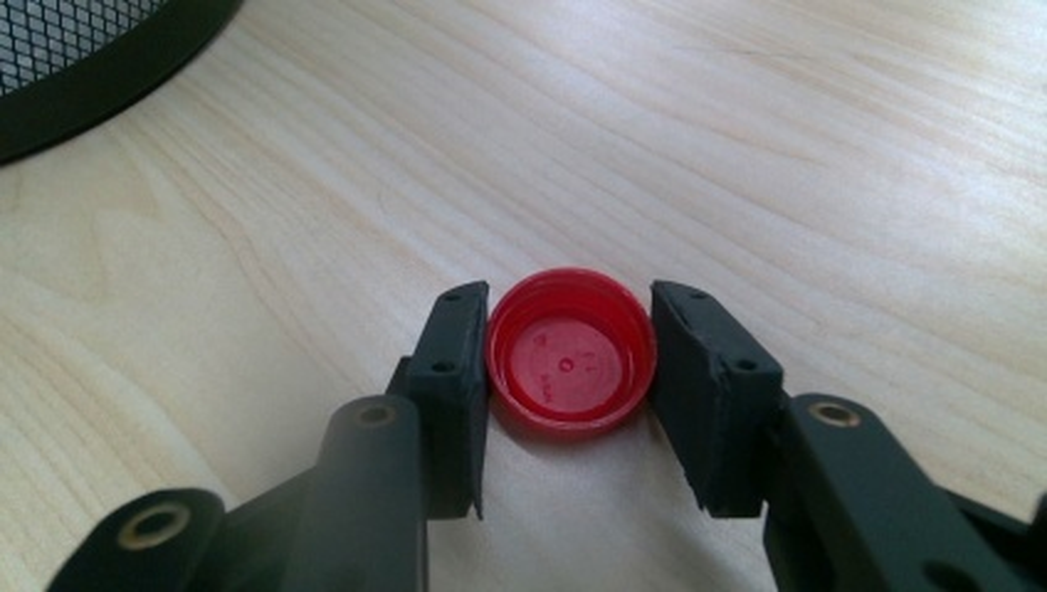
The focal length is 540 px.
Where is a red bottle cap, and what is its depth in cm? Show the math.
Pixel: (569, 351)
Opposite edges: (570, 270), (570, 435)
Apparent size = 435 - 270 = 165 px
True size ≈ 3.1 cm
Depth = focal length · true size / apparent size = 540 · 3.1 / 165 = 10.1 cm
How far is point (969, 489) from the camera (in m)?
0.101
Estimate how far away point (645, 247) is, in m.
0.128
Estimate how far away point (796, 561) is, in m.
0.065
